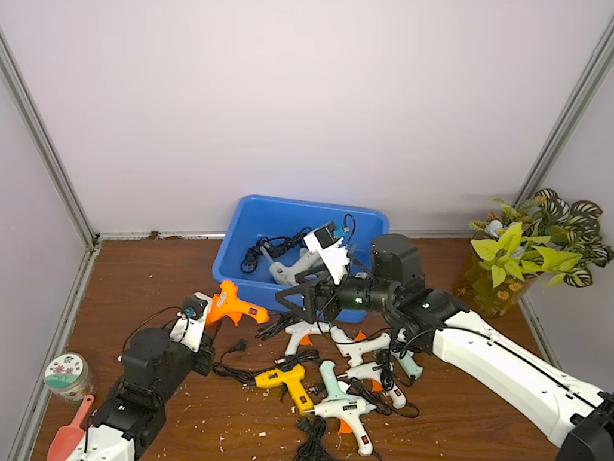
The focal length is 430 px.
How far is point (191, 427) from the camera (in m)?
0.899
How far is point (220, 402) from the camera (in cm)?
93.4
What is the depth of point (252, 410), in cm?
92.0
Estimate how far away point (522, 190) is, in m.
1.129
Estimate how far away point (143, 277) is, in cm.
116.8
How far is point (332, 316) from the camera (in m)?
0.677
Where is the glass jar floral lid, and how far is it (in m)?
(68, 375), 0.881 m
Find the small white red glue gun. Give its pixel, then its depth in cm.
(372, 372), 94.1 cm
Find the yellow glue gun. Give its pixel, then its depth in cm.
(292, 376), 94.2 cm
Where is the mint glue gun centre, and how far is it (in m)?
(334, 391), 0.913 m
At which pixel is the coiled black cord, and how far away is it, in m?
(314, 426), 0.870 m
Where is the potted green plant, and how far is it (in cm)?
(523, 244), 95.5 cm
